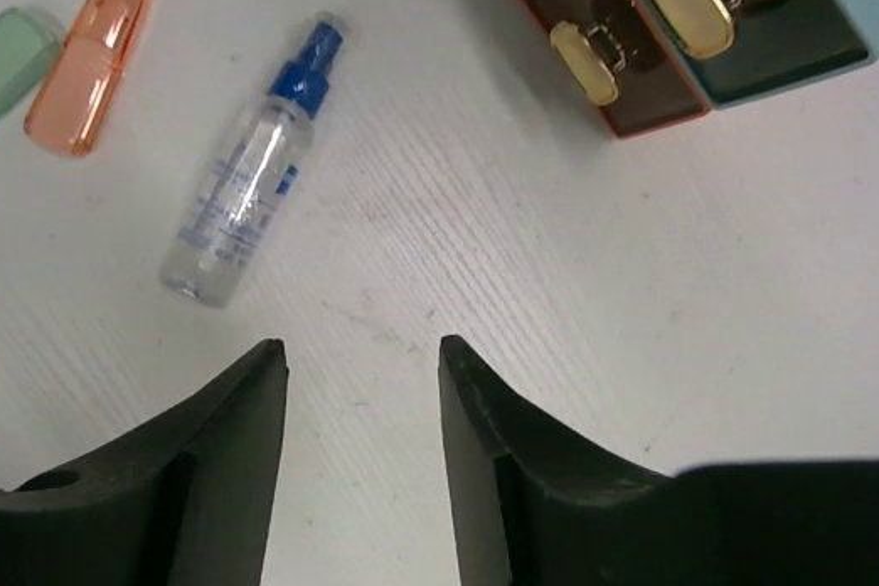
Which side of the frame must the spray bottle be shifted toward so it is in line with the gripper? -> Right.
Along the horizontal axis, does the gripper sit right of the orange cap seen at x=90, y=59? -> Yes.
can you tell me if the spray bottle is down or up from the orange cap seen at x=90, y=59 in the picture? -> Down.
With a forward move of 8 centimetres, do the fingertips end up short of where they'd be level with the orange cap seen at x=90, y=59? -> Yes.
